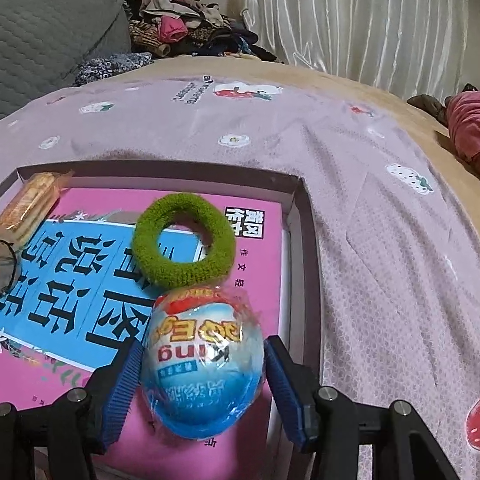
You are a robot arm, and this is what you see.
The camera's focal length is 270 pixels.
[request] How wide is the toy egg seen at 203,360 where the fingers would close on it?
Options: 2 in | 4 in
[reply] 2 in
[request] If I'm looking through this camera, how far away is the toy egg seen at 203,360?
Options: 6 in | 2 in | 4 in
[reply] 4 in
